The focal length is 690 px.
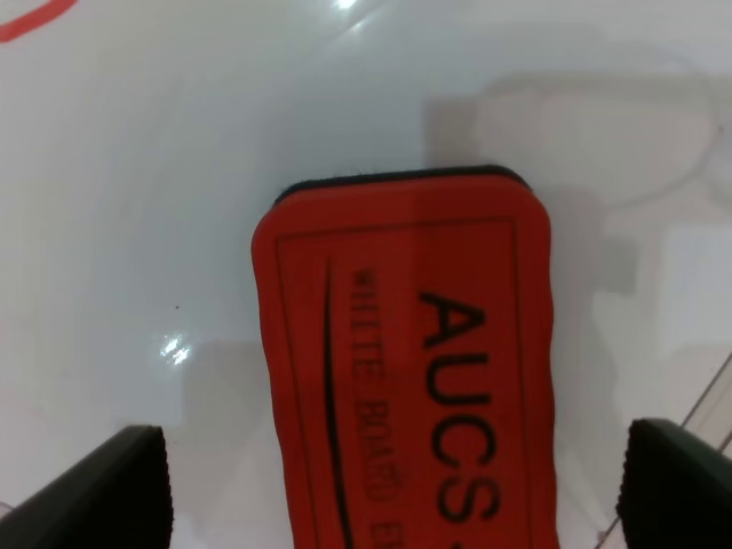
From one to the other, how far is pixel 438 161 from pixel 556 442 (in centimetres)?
6.8

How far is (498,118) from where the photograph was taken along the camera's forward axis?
0.449ft

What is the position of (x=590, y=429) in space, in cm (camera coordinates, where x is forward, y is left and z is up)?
(15.5, -5.0, -3.5)

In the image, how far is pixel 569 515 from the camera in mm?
163

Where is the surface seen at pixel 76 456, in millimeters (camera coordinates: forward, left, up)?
(171, 70, -45)

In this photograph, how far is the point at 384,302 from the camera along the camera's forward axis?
0.133 m

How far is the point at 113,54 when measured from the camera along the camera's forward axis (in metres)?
0.142

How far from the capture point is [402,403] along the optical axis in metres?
0.139

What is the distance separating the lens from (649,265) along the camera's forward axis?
14.3cm

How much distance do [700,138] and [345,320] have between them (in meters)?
0.076

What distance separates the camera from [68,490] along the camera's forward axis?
3.56 inches

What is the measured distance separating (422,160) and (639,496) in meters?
0.073

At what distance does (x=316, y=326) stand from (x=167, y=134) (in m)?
0.051

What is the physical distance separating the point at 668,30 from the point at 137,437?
0.117m

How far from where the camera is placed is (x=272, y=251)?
0.434 ft

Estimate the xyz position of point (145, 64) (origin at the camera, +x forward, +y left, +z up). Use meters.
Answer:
(0.141, 0.044, 0.042)

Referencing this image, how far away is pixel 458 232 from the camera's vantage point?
0.128 m
